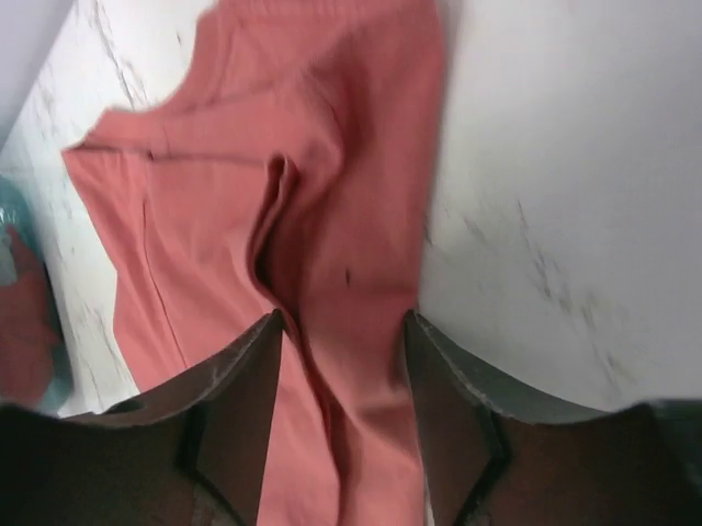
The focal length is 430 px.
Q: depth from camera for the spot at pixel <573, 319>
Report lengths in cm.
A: Approximately 11.5 centimeters
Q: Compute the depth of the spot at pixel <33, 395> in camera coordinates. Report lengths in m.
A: Approximately 0.491 meters
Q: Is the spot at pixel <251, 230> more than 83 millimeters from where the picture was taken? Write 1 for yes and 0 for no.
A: 1
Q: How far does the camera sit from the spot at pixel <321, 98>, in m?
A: Approximately 0.145 meters
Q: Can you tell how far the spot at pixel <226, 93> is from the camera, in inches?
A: Approximately 7.7 inches
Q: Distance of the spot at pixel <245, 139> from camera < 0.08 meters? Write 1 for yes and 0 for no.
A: 0
